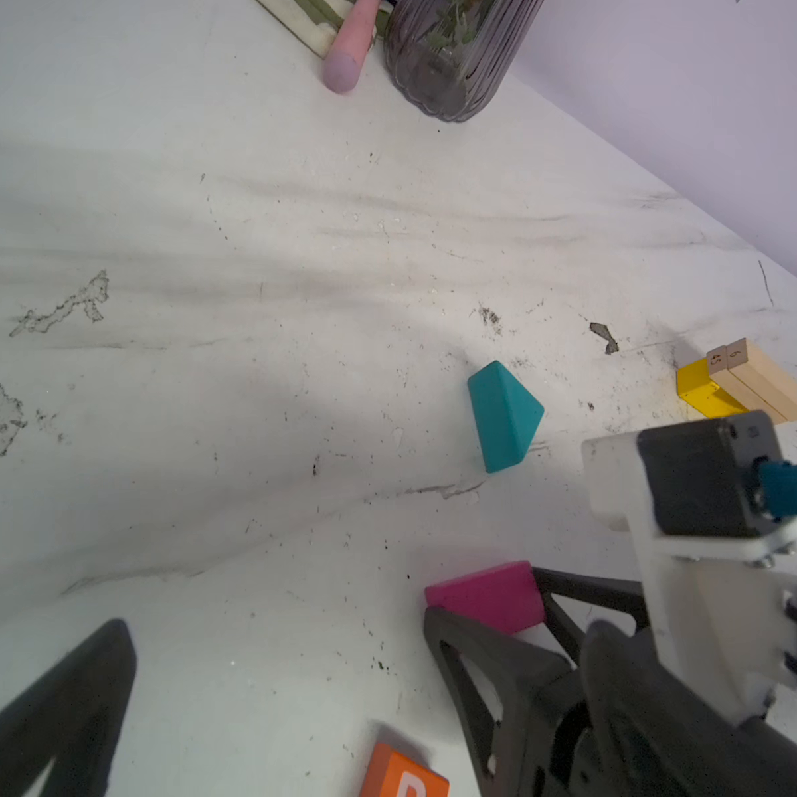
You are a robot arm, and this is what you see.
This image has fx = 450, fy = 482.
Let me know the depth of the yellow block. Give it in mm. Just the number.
376
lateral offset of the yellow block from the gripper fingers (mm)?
right 290
